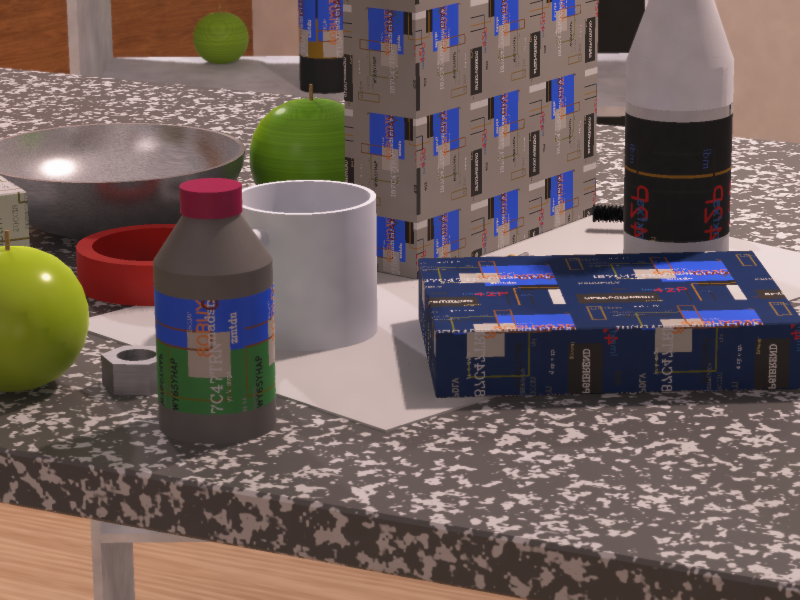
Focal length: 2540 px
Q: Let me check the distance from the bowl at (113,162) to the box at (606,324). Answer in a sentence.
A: In the real scene, the bowl at (113,162) and the box at (606,324) are separated by 0.52 meters, point to point.
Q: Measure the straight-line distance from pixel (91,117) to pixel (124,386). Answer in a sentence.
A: A straight line from pixel (91,117) to pixel (124,386) would be 0.69 meters long.
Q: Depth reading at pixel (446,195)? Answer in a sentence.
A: From the viewpoint of this photo, pixel (446,195) is 1.51 meters away.
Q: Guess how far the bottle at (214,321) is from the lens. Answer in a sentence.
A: Along the camera's viewing axis, the bottle at (214,321) is 1.21 meters out.
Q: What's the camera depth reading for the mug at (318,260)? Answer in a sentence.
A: In this image, the depth of the mug at (318,260) is roughly 1.35 meters.
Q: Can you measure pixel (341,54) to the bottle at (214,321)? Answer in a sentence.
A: The distance of pixel (341,54) from the bottle at (214,321) is about 1.67 meters.
